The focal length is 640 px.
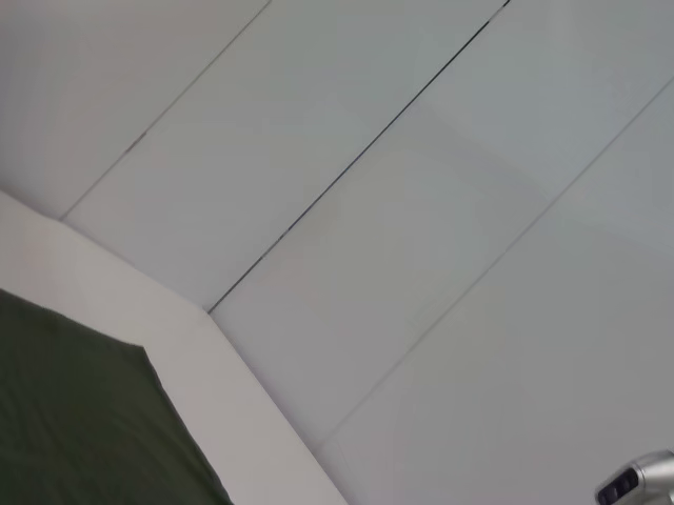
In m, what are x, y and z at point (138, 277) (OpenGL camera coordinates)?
(-0.332, -0.036, -1.120)

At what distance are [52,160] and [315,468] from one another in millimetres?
626

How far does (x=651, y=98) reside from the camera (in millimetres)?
1085

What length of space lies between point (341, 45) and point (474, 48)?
302 millimetres

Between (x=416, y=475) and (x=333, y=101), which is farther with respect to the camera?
(x=333, y=101)

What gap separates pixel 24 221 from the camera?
0.892 meters

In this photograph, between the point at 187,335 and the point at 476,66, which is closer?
the point at 187,335

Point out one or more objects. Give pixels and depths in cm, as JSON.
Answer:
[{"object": "pale panelled wall", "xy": [421, 210], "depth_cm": 119.3}]

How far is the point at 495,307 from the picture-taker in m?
1.053

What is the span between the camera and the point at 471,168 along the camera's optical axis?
3.878ft

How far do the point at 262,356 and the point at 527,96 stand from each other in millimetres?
694

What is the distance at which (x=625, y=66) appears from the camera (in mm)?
1137

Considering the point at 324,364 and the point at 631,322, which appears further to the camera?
the point at 324,364

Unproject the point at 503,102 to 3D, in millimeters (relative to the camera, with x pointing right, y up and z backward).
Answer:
(326, 289, -1208)

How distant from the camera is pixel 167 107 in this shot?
102.1 cm

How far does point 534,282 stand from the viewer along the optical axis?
3.421 ft

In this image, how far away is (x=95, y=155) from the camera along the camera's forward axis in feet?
3.263

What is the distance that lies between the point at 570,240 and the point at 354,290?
384 millimetres
